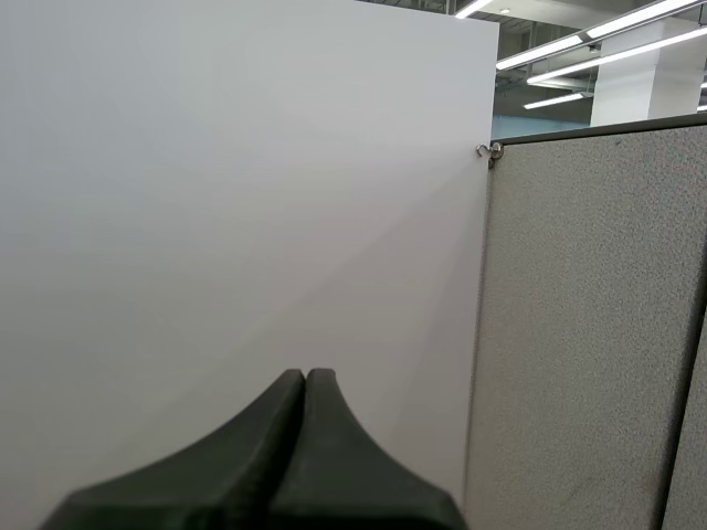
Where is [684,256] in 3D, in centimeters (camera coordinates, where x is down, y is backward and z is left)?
(-1.0, -33.9, -26.3)

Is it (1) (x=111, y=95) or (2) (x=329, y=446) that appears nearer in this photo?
(2) (x=329, y=446)

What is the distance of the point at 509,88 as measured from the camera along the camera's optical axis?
4.219m

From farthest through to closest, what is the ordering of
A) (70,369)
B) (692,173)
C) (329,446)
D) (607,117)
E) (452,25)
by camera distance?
(607,117) > (452,25) > (70,369) > (692,173) > (329,446)

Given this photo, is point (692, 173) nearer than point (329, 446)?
No

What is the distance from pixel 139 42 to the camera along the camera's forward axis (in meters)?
0.407

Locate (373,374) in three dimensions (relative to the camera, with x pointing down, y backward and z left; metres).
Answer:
(0.139, -0.565, -0.023)

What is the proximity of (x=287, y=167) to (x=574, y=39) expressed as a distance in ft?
13.285

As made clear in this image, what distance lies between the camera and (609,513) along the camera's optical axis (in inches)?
16.41

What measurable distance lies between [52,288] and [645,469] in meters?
0.592

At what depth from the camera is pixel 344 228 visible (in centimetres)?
50.9

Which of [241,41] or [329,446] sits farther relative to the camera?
[241,41]

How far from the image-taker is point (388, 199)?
0.519 metres

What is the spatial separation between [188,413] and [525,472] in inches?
16.48

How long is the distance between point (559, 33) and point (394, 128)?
4257mm

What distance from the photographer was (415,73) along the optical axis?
49.7cm

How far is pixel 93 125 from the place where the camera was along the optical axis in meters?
0.410

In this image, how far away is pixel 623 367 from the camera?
39.4 cm

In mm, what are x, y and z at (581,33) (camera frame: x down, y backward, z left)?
(-1991, -3573, -1901)

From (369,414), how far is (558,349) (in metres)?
0.255

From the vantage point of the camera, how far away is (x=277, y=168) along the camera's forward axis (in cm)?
47.2

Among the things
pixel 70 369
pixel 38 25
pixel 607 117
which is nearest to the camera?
pixel 38 25

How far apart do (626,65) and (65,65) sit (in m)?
4.653
